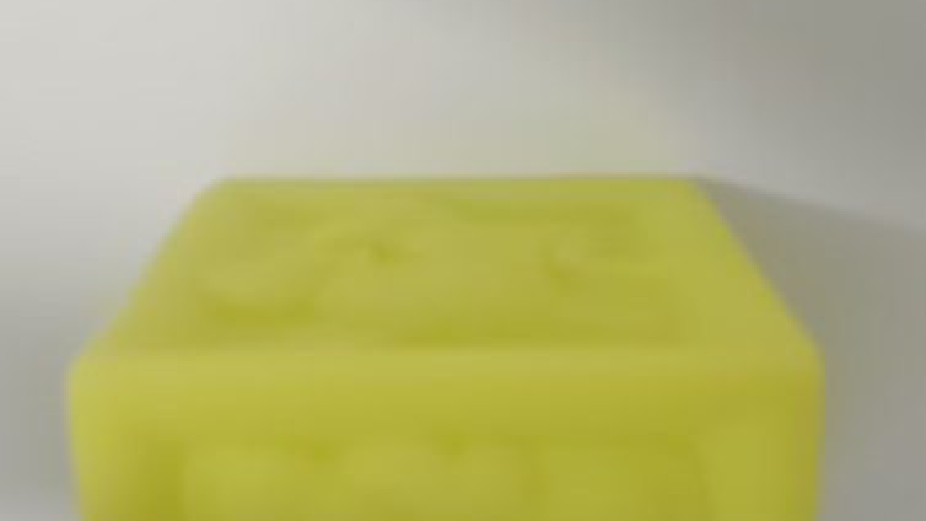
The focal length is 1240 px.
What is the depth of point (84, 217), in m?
0.138
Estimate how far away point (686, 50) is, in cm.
13.4
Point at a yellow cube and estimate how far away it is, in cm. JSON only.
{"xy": [445, 458], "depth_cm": 9.4}
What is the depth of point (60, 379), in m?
0.144
